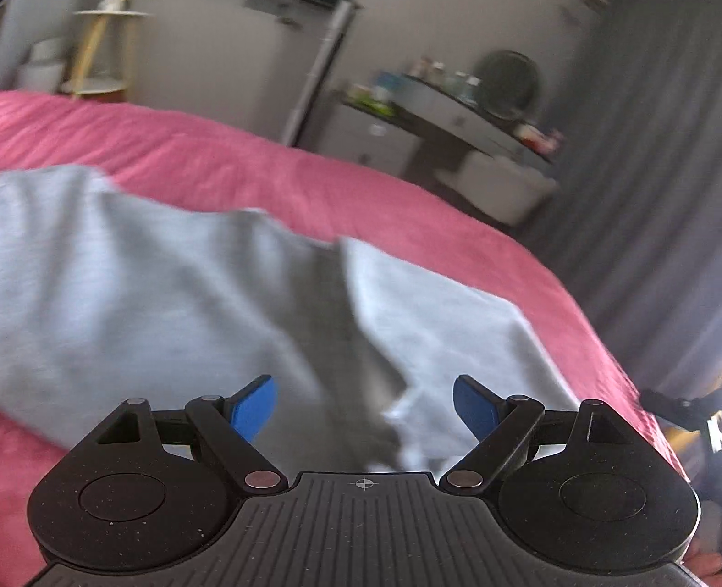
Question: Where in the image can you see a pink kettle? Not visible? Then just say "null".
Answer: null

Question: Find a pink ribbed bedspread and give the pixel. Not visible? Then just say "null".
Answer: [316, 196]

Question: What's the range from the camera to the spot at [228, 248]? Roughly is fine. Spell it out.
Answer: twenty-eight centimetres

